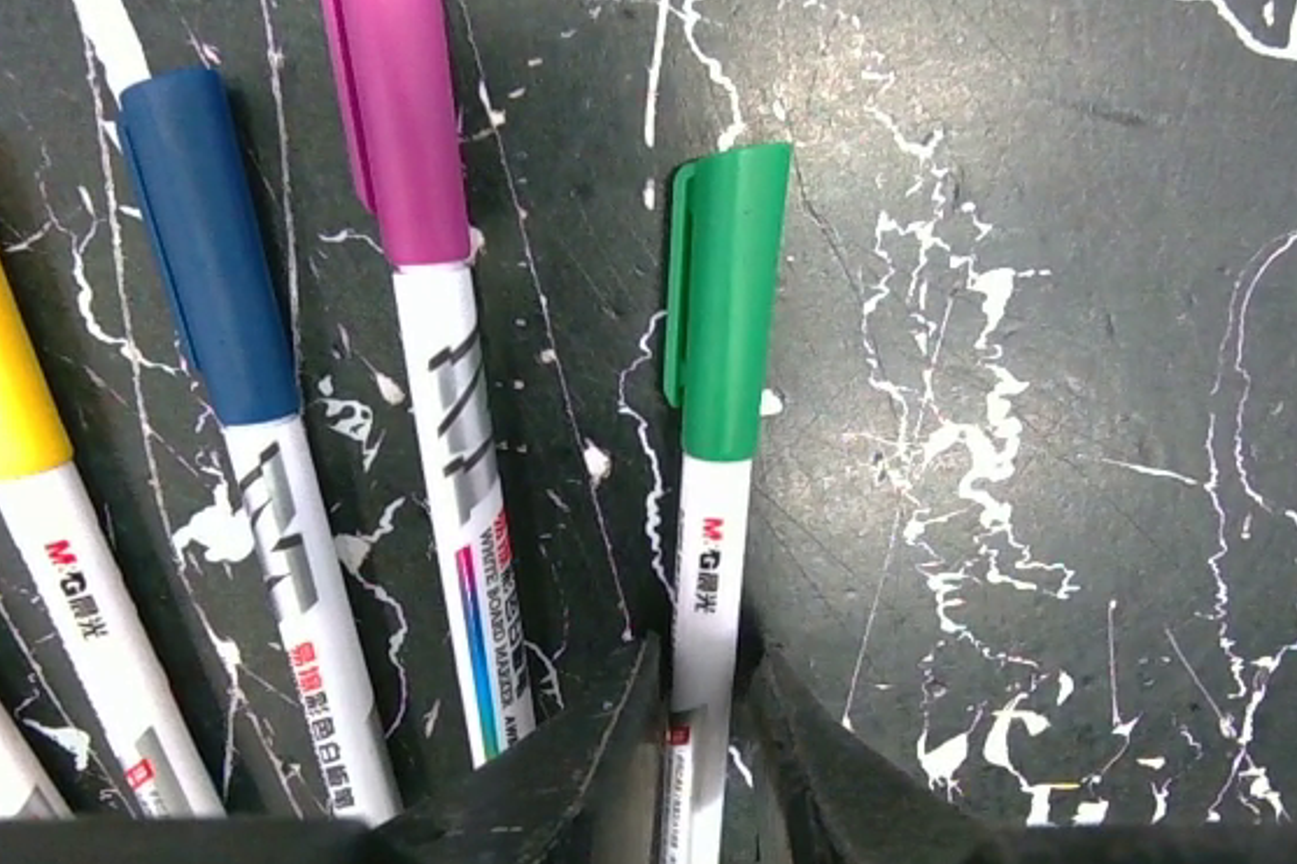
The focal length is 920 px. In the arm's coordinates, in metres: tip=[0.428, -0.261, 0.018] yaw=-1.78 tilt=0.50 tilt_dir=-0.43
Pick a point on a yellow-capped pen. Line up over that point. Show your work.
Yellow-capped pen: pixel (26, 441)
Spot straight below the gripper: (701, 657)
Gap right in the image ≈ -0.091 m
Gap up in the image ≈ 0.041 m
Image right, in the arm's axes = (cos(yaw), sin(yaw)) = (cos(-1.78), sin(-1.78)) = (-0.208, -0.978)
Image up, in the arm's axes = (-sin(yaw), cos(yaw)) = (0.978, -0.208)
Move = gap right × image right + gap up × image up = -0.091 × (-0.208, -0.978) + 0.041 × (0.978, -0.208) = (0.059, 0.080) m
Goal = tip + move = (0.428, -0.261) + (0.059, 0.080) = (0.487, -0.181) m
Distance to move = √(0.059² + 0.080²) = 0.099 m
Lined up to begin with (within 0.02 m)? 0.099 ≥ 0.02, so no
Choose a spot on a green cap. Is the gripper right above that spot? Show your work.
Green cap: pixel (732, 192)
Spot straight below the gripper: (701, 657)
Gap right in the image ≈ 0.002 m
Gap up in the image ≈ 0.071 m
Image right, in the arm's axes = (cos(yaw), sin(yaw)) = (cos(-1.78), sin(-1.78)) = (-0.208, -0.978)
Image up, in the arm's axes = (-sin(yaw), cos(yaw)) = (0.978, -0.208)
Move = gap right × image right + gap up × image up = 0.002 × (-0.208, -0.978) + 0.071 × (0.978, -0.208) = (0.069, -0.017) m
Goal = tip + move = (0.428, -0.261) + (0.069, -0.017) = (0.497, -0.278) m
Distance to move = √(0.069² + (-0.017)²) = 0.071 m
Lined up (within 0.02 m)? 0.071 ≥ 0.02, so no
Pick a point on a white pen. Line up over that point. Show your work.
White pen: pixel (43, 501)
Spot straight below the gripper: (701, 657)
Gap right in the image ≈ -0.091 m
Gap up in the image ≈ 0.033 m
Image right, in the arm's axes = (cos(yaw), sin(yaw)) = (cos(-1.78), sin(-1.78)) = (-0.208, -0.978)
Image up, in the arm's axes = (-sin(yaw), cos(yaw)) = (0.978, -0.208)
Move = gap right × image right + gap up × image up = -0.091 × (-0.208, -0.978) + 0.033 × (0.978, -0.208) = (0.051, 0.082) m
Goal = tip + move = (0.428, -0.261) + (0.051, 0.082) = (0.479, -0.179) m
Distance to move = √(0.051² + 0.082²) = 0.097 m
Lined up to begin with (within 0.02 m)? 0.097 ≥ 0.02, so no
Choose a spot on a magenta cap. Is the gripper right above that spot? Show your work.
Magenta cap: pixel (385, 22)
Spot straight below the gripper: (701, 657)
Gap right in the image ≈ -0.038 m
Gap up in the image ≈ 0.090 m
Image right, in the arm's axes = (cos(yaw), sin(yaw)) = (cos(-1.78), sin(-1.78)) = (-0.208, -0.978)
Image up, in the arm's axes = (-sin(yaw), cos(yaw)) = (0.978, -0.208)
Move = gap right × image right + gap up × image up = -0.038 × (-0.208, -0.978) + 0.090 × (0.978, -0.208) = (0.096, 0.018) m
Goal = tip + move = (0.428, -0.261) + (0.096, 0.018) = (0.524, -0.243) m
Distance to move = √(0.096² + 0.018²) = 0.098 m
Lined up (within 0.02 m)? 0.098 ≥ 0.02, so no
